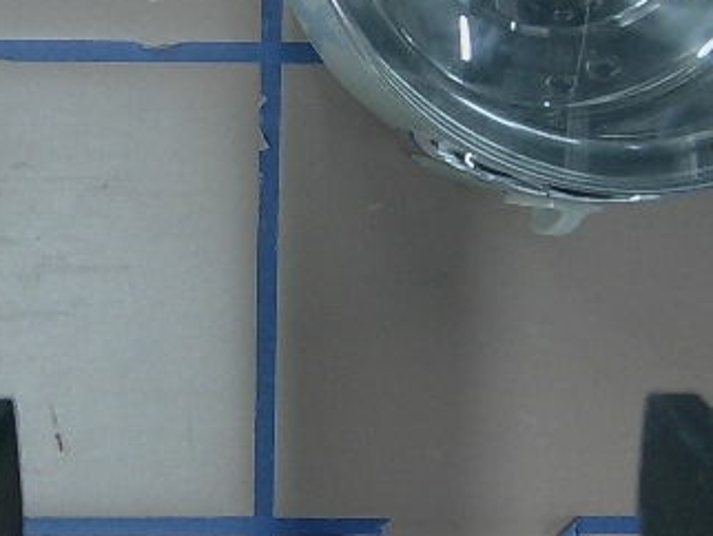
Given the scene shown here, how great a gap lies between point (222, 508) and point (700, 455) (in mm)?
406

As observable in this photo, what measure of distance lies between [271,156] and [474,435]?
0.558ft

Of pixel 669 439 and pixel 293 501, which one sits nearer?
pixel 669 439

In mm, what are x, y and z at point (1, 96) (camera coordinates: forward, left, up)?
(467, 168, 81)

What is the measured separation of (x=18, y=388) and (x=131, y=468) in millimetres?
68

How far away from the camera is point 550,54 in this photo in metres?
0.362

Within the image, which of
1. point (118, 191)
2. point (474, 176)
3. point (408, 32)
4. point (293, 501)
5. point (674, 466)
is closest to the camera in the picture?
point (674, 466)

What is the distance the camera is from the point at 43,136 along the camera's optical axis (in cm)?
47.2

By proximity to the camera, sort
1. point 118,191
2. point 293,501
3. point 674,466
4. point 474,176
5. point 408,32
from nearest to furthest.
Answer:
point 674,466
point 408,32
point 474,176
point 118,191
point 293,501

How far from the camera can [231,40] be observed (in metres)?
0.475

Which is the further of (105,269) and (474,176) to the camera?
(105,269)

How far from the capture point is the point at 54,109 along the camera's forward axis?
1.545 ft

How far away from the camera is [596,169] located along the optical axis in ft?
1.192

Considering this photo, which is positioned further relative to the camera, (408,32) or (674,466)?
(408,32)

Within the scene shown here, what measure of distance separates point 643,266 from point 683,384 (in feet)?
0.203

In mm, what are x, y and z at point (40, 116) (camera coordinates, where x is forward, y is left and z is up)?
(471, 149, 72)

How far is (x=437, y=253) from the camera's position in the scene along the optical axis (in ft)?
1.655

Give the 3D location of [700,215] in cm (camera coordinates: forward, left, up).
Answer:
(51.7, -16.6, 2.6)

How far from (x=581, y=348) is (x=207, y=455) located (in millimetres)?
190

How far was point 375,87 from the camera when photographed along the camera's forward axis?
36.1 cm

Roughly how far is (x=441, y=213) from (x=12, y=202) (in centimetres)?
20.7

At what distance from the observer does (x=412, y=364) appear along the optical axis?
0.512 meters

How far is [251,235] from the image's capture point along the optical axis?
0.492 metres
